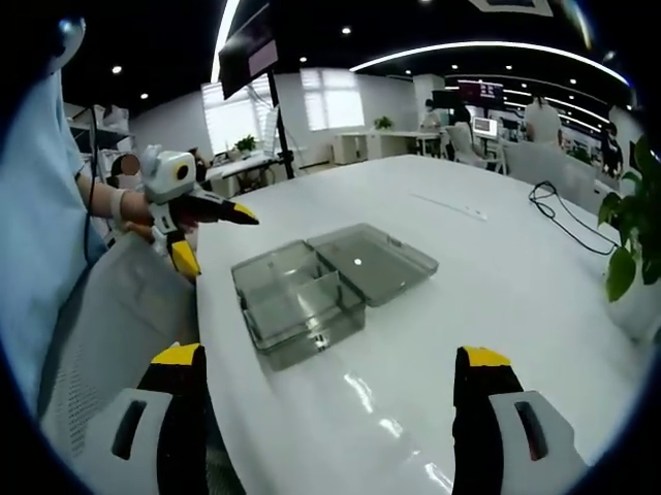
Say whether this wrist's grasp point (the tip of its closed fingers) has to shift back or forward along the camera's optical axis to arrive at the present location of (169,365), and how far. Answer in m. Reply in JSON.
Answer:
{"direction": "back", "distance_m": 0.063}

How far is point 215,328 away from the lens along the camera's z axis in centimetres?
25.3

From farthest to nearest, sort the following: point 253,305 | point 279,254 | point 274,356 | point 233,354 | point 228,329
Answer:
point 279,254
point 253,305
point 228,329
point 233,354
point 274,356

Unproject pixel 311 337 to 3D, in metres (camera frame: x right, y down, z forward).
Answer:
(-0.018, 0.078, 0.189)

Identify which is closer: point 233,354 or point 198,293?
point 233,354

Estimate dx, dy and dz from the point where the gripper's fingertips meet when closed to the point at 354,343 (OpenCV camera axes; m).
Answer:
(0.021, 0.036, 0.092)

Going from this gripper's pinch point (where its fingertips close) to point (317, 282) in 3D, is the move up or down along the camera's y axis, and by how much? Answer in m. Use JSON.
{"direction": "up", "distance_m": 0.029}

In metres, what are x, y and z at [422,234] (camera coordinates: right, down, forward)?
(0.172, -0.033, 0.385)

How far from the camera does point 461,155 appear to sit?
172.5 centimetres

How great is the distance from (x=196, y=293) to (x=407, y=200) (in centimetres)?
52.5

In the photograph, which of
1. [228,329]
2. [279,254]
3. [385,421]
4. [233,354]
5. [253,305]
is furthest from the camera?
[279,254]

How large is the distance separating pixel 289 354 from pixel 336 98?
220.91 inches

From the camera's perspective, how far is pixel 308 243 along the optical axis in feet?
1.053

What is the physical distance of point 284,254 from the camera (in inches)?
12.51

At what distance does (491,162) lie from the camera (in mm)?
1452

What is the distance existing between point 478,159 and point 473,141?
170mm

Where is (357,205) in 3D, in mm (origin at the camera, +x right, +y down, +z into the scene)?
(66, -116, 538)

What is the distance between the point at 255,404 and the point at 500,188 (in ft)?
2.863

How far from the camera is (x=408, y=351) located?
0.198 metres

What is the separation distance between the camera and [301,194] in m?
0.687

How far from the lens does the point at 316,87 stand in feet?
13.248

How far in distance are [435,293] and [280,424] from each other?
235 mm

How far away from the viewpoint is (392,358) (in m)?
0.194

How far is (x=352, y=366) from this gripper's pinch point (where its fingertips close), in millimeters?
87

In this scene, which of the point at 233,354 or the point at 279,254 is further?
the point at 279,254

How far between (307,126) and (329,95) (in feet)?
3.335

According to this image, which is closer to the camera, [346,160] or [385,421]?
[385,421]
